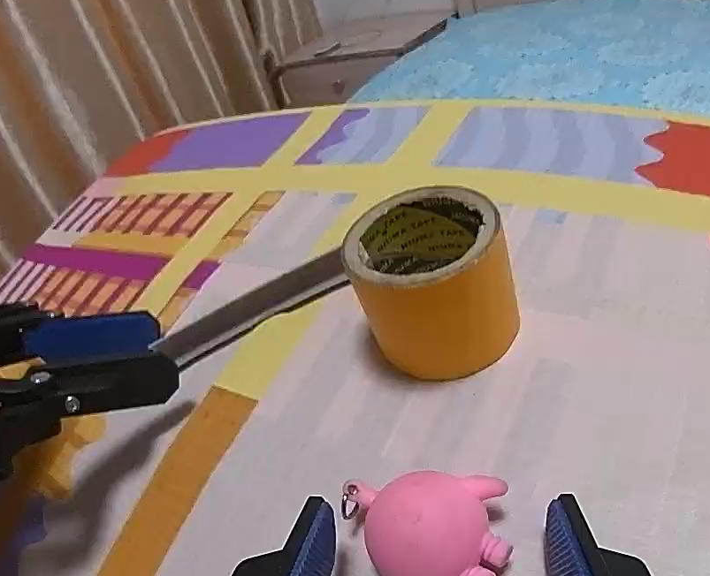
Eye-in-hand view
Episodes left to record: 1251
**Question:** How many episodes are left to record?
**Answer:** 1251 episodes

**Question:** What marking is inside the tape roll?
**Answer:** The inside of the roll has repeated dark printed lettering on a yellowish background.

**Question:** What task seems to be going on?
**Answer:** The gripper at the bottom seems to be about to pick up a small pink toy.

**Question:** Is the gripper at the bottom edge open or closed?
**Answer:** It's open.

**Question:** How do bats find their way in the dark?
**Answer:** Many bats use echolocation, making calls and listening for the echoes.

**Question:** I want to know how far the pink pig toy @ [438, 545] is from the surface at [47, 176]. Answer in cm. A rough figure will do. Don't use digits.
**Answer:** one hundred forty-six centimetres

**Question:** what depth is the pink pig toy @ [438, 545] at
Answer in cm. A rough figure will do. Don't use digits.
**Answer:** eleven centimetres

